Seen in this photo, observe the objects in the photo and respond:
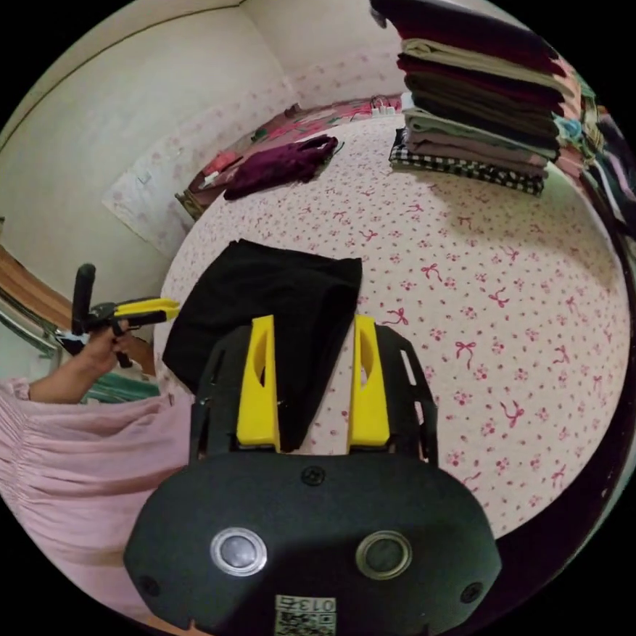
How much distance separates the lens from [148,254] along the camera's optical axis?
5.588 feet

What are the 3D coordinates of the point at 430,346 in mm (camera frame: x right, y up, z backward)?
(169, -42, -282)

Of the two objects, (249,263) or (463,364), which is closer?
(463,364)

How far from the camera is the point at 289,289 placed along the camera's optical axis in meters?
0.400

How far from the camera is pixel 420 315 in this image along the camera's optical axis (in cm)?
30.7

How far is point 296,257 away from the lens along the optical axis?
44.5cm

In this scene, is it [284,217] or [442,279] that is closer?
[442,279]

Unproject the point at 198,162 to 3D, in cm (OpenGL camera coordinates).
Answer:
(-136.0, 181.8, -172.2)

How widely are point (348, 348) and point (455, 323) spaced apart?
17.7 cm

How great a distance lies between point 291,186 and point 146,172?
2063 mm

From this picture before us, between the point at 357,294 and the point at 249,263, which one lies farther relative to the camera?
the point at 249,263

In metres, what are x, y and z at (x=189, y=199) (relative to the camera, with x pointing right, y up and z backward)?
(-1.203, 1.128, -1.527)

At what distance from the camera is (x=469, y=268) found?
30.7 cm

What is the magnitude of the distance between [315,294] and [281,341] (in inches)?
4.15

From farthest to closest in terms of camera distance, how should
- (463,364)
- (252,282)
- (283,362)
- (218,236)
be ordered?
(218,236) → (252,282) → (283,362) → (463,364)

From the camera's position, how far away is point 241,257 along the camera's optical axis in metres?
0.523

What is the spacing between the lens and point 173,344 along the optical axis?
482 millimetres

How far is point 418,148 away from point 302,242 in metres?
0.435

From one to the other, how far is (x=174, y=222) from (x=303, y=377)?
2446 millimetres

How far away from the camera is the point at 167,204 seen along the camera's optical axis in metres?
1.655

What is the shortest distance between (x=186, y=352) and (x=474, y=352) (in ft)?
1.960

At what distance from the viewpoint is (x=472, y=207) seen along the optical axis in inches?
14.12

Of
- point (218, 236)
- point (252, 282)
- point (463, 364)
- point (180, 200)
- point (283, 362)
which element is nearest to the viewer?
point (463, 364)
